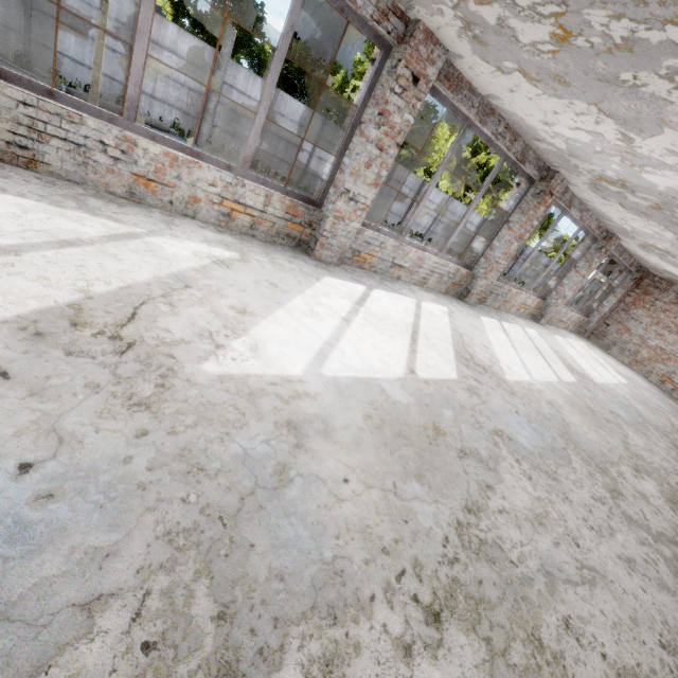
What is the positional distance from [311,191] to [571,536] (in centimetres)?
2042

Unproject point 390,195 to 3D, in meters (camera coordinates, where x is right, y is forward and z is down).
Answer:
(3.52, 23.22, -9.83)

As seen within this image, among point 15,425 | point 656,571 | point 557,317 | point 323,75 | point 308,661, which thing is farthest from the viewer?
point 323,75

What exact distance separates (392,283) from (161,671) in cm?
609

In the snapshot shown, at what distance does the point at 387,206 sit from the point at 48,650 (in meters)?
25.2

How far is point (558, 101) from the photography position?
4094 mm

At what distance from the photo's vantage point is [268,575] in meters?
1.46

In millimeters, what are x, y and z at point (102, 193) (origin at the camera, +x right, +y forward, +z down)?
(-2653, 3799, -1632)

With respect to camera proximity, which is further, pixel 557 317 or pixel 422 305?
pixel 557 317

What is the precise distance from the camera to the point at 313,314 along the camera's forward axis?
3789 millimetres

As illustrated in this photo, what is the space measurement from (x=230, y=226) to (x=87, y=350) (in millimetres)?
3183

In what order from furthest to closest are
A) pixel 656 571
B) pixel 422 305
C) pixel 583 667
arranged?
pixel 422 305 > pixel 656 571 > pixel 583 667

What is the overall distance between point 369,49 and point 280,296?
22963mm

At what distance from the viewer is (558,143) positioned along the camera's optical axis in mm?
5418

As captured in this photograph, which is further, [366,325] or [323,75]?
[323,75]

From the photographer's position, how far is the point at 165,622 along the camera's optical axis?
3.91 ft

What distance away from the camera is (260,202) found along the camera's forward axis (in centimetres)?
470

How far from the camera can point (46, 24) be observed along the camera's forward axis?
39.6 feet

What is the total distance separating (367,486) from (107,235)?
3133mm

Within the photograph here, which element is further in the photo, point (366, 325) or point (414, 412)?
point (366, 325)

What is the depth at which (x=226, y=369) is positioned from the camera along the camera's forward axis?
240cm

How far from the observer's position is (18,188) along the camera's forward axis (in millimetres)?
3072

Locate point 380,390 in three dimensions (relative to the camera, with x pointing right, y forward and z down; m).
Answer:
(0.39, 3.13, 0.48)
